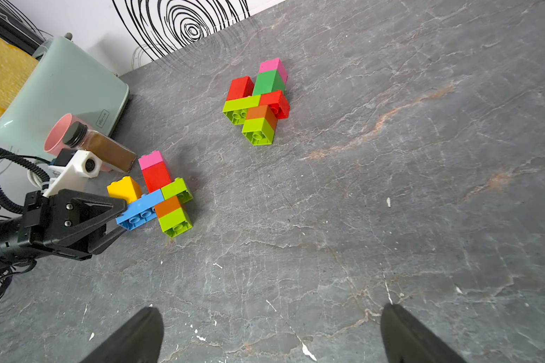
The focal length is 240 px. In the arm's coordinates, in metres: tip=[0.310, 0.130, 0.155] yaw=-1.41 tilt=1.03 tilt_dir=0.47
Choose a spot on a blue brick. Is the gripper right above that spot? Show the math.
Blue brick: pixel (140, 210)
Going straight down, the gripper lands at: (347, 318)
Offset right in the picture: about -0.242 m
Offset up in the picture: about 0.117 m
Picture right, in the arm's axes = (cos(yaw), sin(yaw)) = (cos(-1.41), sin(-1.41)) = (0.160, -0.987)
Picture up, in the arm's axes = (-sin(yaw), cos(yaw)) = (0.987, 0.160)
Move = offset right * picture right + offset up * picture up = -0.242 * (0.160, -0.987) + 0.117 * (0.987, 0.160) = (0.077, 0.258) m
Target = tip + move = (0.310, 0.130) + (0.077, 0.258) = (0.387, 0.388) m
Distance to move = sqrt(0.077^2 + 0.258^2) = 0.269 m
Lined up (within 0.02 m)? 0.269 >= 0.02, so no
